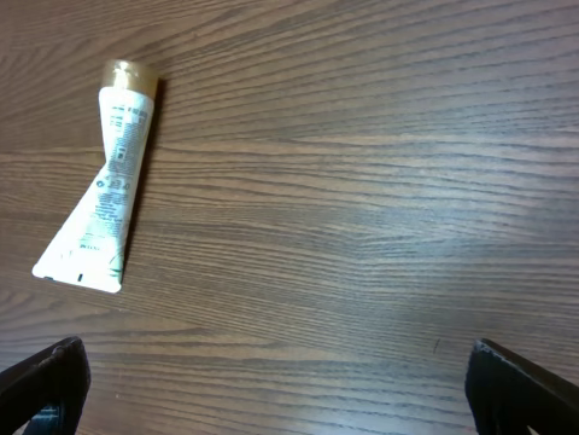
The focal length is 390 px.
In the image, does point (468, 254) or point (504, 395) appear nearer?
point (504, 395)

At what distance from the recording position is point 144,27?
1.260 feet

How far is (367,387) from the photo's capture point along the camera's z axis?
287 millimetres

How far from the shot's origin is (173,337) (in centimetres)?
35.1

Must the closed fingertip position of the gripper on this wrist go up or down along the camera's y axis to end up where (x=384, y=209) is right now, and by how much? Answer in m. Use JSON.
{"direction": "up", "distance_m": 0.040}

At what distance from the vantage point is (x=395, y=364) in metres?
0.280

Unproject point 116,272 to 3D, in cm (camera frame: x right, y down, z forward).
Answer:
(-16.1, 5.1, 35.6)

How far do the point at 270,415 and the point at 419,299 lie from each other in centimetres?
15.1

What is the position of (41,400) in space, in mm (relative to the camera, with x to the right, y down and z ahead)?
(-49, 36, 75)

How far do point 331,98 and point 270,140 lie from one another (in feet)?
0.194

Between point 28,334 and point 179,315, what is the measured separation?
211mm

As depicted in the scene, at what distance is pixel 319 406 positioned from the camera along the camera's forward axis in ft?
0.982

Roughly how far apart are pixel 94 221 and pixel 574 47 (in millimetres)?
372

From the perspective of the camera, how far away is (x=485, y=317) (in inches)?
10.27

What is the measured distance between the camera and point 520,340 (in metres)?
0.253

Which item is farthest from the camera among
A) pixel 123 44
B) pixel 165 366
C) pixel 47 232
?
pixel 47 232

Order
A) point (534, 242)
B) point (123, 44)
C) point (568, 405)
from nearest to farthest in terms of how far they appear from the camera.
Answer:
point (568, 405), point (534, 242), point (123, 44)

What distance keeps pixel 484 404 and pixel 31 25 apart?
57.2 centimetres

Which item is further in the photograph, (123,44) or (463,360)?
(123,44)

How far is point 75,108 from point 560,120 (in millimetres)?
440

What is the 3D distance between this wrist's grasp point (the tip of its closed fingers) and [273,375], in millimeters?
238

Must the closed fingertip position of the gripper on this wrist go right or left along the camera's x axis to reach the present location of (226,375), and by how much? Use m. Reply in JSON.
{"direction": "left", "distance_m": 0.050}

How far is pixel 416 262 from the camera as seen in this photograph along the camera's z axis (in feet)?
0.914

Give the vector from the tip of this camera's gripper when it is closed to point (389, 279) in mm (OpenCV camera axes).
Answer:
(75, 10, 190)

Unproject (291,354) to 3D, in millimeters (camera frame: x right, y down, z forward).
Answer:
(1, 108, 310)

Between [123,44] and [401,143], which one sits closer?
[401,143]

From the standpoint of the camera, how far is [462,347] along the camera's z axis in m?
0.265
